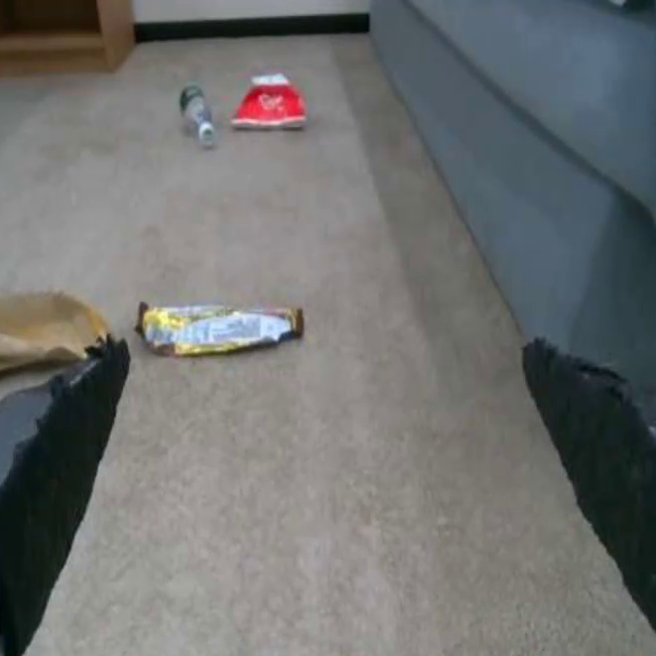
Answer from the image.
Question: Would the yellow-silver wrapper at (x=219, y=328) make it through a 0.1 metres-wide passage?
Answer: Yes.

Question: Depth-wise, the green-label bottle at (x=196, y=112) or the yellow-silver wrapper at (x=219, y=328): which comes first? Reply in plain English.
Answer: Weighing the green-label bottle at (x=196, y=112) against the yellow-silver wrapper at (x=219, y=328) for camera distance, the nearer is the yellow-silver wrapper.

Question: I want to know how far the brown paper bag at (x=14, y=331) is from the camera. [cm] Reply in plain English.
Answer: The camera is separated from the brown paper bag at (x=14, y=331) by 53.4 centimetres.

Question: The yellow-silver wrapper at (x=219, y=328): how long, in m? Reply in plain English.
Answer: End to end, the yellow-silver wrapper at (x=219, y=328) spans about 0.200 metres.

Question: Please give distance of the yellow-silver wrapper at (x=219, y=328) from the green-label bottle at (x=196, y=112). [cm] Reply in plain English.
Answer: In the real scene, the yellow-silver wrapper at (x=219, y=328) and the green-label bottle at (x=196, y=112) are separated by 56.7 centimetres, point to point.

